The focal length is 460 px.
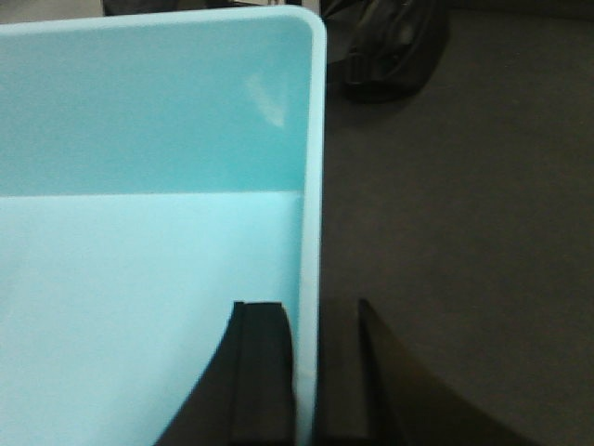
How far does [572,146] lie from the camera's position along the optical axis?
638 millimetres

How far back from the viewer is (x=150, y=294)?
0.779 feet

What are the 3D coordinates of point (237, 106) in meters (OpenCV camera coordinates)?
(-0.030, -0.050, 0.228)

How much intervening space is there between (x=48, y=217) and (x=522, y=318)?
457 millimetres

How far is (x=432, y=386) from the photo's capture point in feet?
0.27

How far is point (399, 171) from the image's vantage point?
0.65 meters

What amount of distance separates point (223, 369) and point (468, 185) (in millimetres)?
593

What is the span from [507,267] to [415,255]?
10.3cm

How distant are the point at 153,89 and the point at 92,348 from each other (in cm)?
13.0

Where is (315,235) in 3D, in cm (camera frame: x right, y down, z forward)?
(0.5, 0.8, 13.8)

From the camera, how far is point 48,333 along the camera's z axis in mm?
228

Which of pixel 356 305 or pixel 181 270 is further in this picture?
pixel 181 270

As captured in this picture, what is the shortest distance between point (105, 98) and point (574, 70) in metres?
0.73

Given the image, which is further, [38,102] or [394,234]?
[394,234]

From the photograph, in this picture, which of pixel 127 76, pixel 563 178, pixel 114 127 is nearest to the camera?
pixel 127 76

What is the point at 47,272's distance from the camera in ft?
0.77

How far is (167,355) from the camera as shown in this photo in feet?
0.74

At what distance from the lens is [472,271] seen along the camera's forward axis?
0.54 m

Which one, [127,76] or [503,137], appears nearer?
[127,76]

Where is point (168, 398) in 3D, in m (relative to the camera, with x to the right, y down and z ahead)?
(-0.061, 0.090, 0.220)

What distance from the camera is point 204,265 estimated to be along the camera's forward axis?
24.4 cm

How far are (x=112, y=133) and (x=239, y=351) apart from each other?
18.3 centimetres

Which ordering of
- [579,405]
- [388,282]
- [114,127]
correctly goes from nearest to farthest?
[114,127], [579,405], [388,282]
